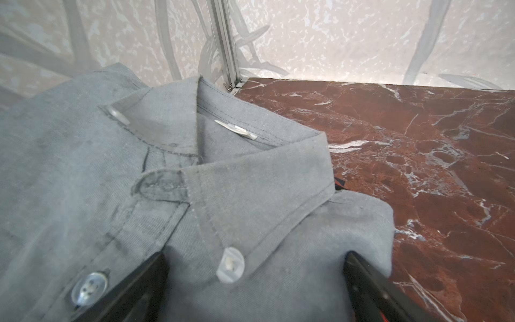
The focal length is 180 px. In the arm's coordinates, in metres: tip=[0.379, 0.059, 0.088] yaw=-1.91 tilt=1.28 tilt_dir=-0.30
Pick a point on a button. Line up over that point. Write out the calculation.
Button: at (90, 287)
Where the gripper would land: (255, 264)
Offset right in the picture ≈ -0.073 m
Offset up in the picture ≈ -0.011 m
Picture right, in the arm's axes = (cos(yaw), sin(yaw)) = (cos(-1.91), sin(-1.91)) = (-0.333, -0.943)
Picture up, in the arm's axes = (-sin(yaw), cos(yaw)) = (0.943, -0.333)
Move = offset right × picture right + offset up × picture up = -0.073 × (-0.333, -0.943) + (-0.011) × (0.943, -0.333) = (0.014, 0.073) m
Target = tip + move = (0.379, 0.059) + (0.014, 0.073) = (0.393, 0.132) m
Distance to move = √(0.014² + 0.073²) = 0.074 m
Lined up before the move (within 0.02 m)? 0.074 ≥ 0.02, so no
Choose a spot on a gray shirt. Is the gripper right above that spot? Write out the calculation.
Gray shirt: at (129, 178)
Where the gripper would land: (255, 264)
Offset right in the picture ≈ -0.069 m
Offset up in the picture ≈ 0.036 m
Picture right, in the arm's axes = (cos(yaw), sin(yaw)) = (cos(-1.91), sin(-1.91)) = (-0.333, -0.943)
Picture up, in the arm's axes = (-sin(yaw), cos(yaw)) = (0.943, -0.333)
Move = offset right × picture right + offset up × picture up = -0.069 × (-0.333, -0.943) + 0.036 × (0.943, -0.333) = (0.057, 0.053) m
Target = tip + move = (0.379, 0.059) + (0.057, 0.053) = (0.436, 0.112) m
Distance to move = √(0.057² + 0.053²) = 0.078 m
Lined up (within 0.02 m)? 0.078 ≥ 0.02, so no
